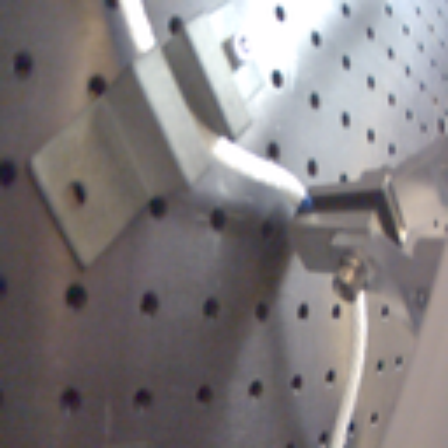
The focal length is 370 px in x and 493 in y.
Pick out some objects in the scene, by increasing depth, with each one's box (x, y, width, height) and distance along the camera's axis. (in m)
gray metal bracket: [32, 49, 178, 217], 0.102 m
white cable: [119, 0, 35, 52], 0.117 m
white cable: [214, 136, 94, 70], 0.130 m

